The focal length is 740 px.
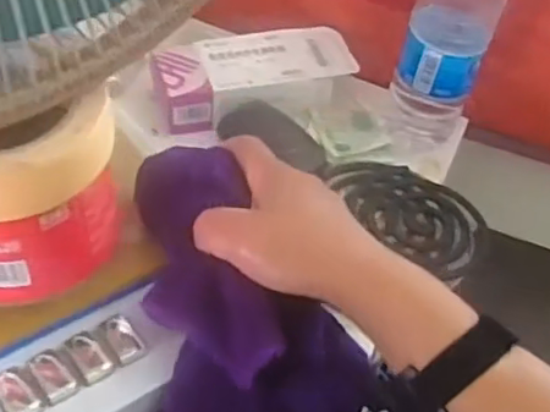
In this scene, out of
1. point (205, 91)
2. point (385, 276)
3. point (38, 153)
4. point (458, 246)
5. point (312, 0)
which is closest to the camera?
point (38, 153)

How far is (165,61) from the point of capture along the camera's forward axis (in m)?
0.615

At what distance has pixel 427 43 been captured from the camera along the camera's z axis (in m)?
0.566

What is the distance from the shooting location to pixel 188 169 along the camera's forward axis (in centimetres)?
42.1

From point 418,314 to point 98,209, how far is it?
17.4cm

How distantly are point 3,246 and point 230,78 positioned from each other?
0.967 feet

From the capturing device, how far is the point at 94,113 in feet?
1.121

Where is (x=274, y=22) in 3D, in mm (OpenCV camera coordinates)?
(0, -177, 726)

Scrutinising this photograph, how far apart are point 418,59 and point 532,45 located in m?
0.116

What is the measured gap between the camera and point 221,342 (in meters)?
0.400

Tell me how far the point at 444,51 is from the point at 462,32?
20 millimetres

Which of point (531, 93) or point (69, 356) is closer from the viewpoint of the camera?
point (69, 356)

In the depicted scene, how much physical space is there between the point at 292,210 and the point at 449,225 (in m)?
0.199

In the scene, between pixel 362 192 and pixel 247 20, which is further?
pixel 247 20

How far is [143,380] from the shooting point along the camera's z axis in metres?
0.413

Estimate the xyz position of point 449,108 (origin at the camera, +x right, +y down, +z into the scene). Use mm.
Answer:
(146, -82, 616)

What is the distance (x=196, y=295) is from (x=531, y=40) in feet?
1.248

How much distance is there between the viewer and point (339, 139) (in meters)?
0.618

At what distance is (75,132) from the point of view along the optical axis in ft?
1.084

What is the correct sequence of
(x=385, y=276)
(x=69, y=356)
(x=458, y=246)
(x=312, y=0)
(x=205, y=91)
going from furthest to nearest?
(x=312, y=0), (x=205, y=91), (x=458, y=246), (x=69, y=356), (x=385, y=276)

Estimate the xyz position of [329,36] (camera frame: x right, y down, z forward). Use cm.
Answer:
(4.9, -15.2, 66.7)

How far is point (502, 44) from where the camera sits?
0.626m

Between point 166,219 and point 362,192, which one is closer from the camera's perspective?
point 166,219
